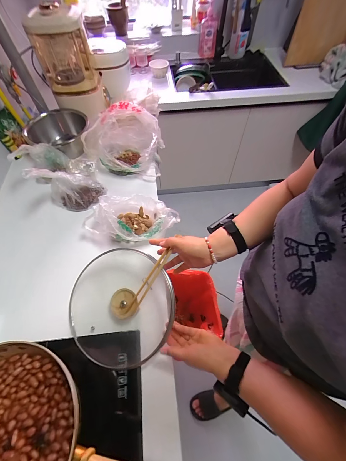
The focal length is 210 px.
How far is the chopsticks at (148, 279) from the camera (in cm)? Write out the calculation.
Endpoints: (171, 247), (130, 310)
Actual size ≈ 18.7 cm
Apparent size = √((171 - 130)² + (310 - 247)²) = 75 px
Depth = focal length × actual size / apparent size = 210 × 18.7 / 75 = 52.4 cm
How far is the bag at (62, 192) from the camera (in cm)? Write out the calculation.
Endpoints: (24, 177), (103, 187)
Actual size ≈ 27.3 cm
Apparent size = √((103 - 24)² + (187 - 177)²) = 80 px
Depth = focal length × actual size / apparent size = 210 × 27.3 / 80 = 71.7 cm
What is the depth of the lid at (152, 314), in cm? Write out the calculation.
Endpoints: (121, 248), (121, 370)
Actual size ≈ 32.4 cm
Apparent size = 370 - 248 = 122 px
Depth = focal length × actual size / apparent size = 210 × 32.4 / 122 = 55.8 cm
